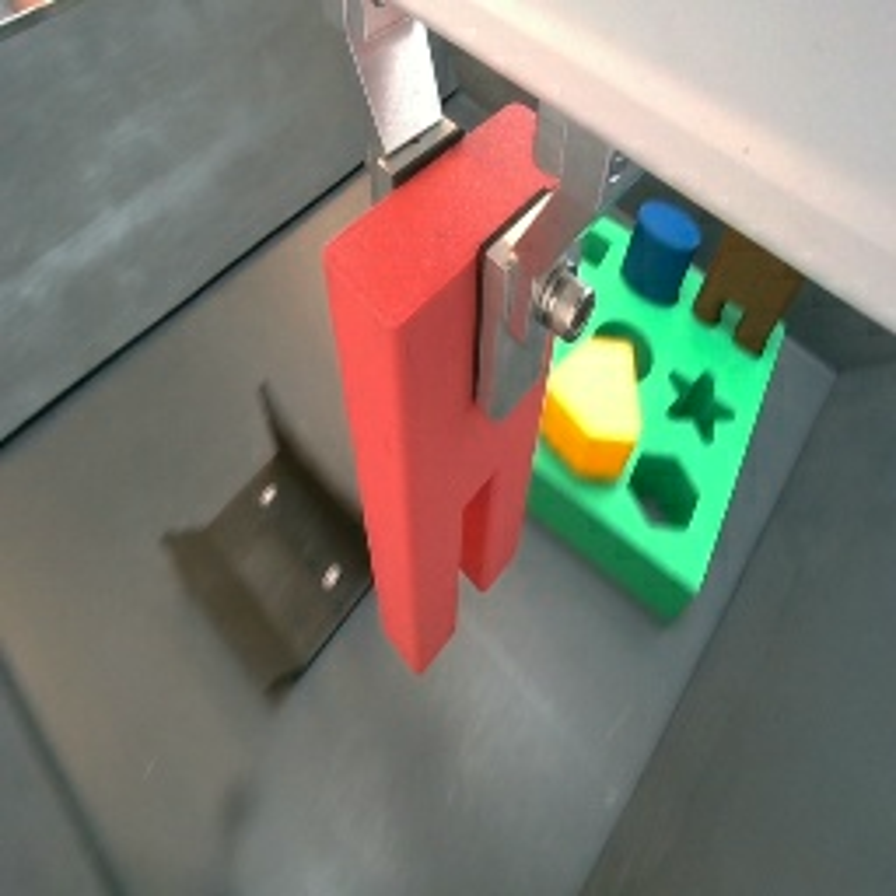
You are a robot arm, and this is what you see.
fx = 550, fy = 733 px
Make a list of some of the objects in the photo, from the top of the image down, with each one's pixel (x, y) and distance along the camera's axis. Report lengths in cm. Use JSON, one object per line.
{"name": "blue cylinder", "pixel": [663, 243], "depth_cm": 44.8}
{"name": "brown block", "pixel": [747, 274], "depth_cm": 43.3}
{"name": "yellow block", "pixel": [589, 418], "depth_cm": 36.9}
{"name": "green shape sorter board", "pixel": [652, 530], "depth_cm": 39.3}
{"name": "black metal bracket", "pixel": [281, 568], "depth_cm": 41.6}

